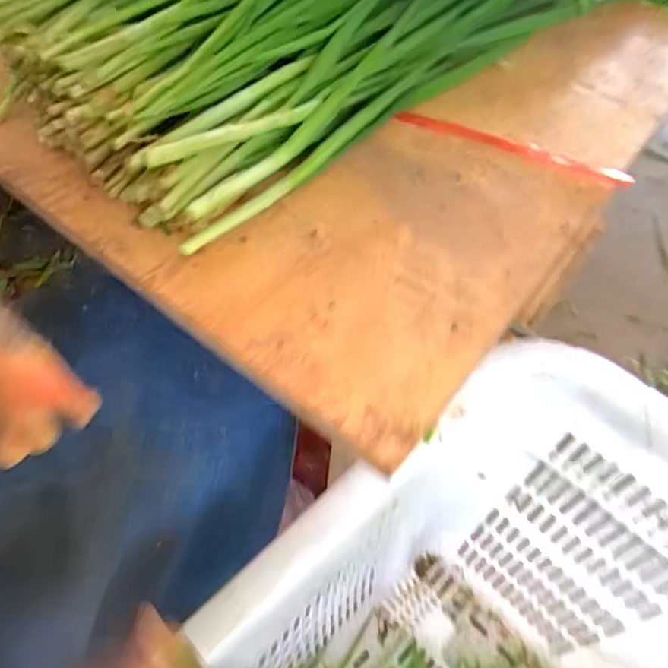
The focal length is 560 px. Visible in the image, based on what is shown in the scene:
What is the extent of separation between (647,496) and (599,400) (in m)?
0.08

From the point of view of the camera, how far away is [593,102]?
30.4 centimetres

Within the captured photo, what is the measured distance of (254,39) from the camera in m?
0.23

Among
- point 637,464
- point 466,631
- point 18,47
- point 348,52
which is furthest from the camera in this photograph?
point 466,631

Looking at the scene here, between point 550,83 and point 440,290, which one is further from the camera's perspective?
point 550,83

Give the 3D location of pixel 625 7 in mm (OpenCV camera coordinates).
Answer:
(170, -196, 357)

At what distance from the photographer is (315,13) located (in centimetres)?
24.2

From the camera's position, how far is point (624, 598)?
48.4 centimetres

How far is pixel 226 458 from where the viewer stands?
345 millimetres

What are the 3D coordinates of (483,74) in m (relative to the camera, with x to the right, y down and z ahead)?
(0.077, -0.140, 0.311)

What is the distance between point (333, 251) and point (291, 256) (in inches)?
0.69

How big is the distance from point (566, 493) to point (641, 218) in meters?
0.73

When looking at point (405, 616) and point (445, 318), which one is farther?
point (405, 616)

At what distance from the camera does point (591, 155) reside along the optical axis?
280mm

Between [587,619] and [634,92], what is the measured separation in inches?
17.17

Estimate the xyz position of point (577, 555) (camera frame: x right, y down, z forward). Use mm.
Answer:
(195, 182, 501)

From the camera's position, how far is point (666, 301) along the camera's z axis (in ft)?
3.00

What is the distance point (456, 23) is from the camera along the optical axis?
288 millimetres

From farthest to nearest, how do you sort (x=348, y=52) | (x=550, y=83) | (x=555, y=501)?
(x=555, y=501) → (x=550, y=83) → (x=348, y=52)

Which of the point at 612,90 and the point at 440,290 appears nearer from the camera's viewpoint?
the point at 440,290

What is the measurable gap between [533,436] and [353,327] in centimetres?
28.5

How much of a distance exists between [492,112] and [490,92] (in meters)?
0.02

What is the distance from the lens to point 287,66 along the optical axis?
0.24 metres
